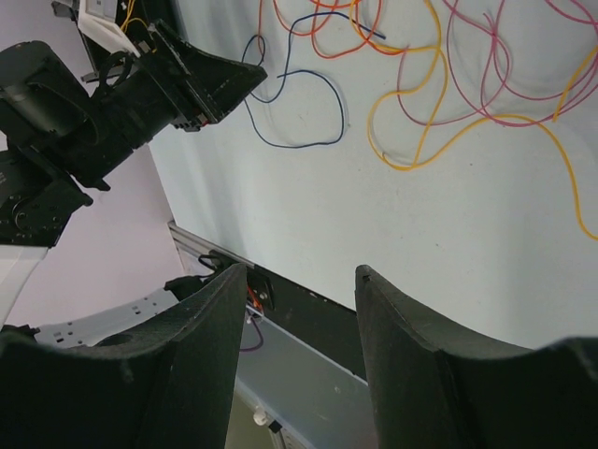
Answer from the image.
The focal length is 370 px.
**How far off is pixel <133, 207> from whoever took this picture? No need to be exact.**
84 cm.

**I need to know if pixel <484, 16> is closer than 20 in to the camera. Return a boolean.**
True

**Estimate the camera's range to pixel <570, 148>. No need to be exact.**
24 cm.

